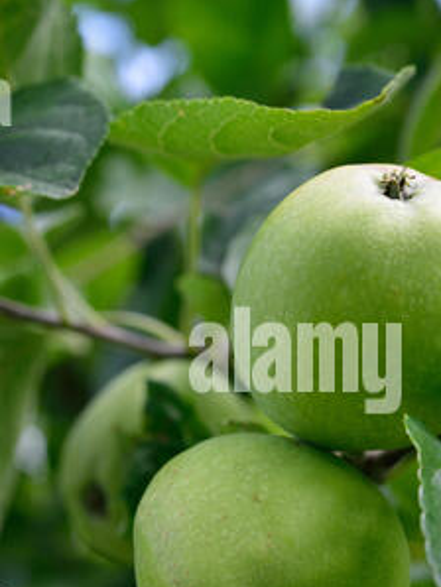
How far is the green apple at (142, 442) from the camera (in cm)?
58.3
